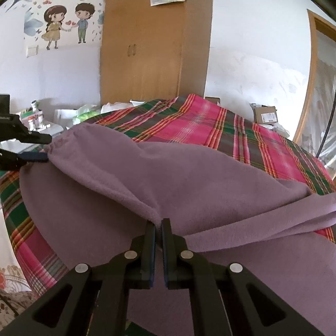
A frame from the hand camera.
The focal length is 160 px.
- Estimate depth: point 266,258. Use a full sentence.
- Seen from the camera, point 266,258 lies at a depth of 12.0 cm.
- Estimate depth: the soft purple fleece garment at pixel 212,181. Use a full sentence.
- Seen from the camera, the soft purple fleece garment at pixel 212,181 lies at a depth of 18.0 cm.
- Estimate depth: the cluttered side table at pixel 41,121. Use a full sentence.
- Seen from the camera, the cluttered side table at pixel 41,121 lies at a depth of 71.1 cm.
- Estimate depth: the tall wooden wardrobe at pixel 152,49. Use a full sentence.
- Seen from the camera, the tall wooden wardrobe at pixel 152,49 lies at a depth of 88.4 cm.
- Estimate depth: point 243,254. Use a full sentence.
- Seen from the camera, point 243,254 lies at a depth of 12.4 cm.
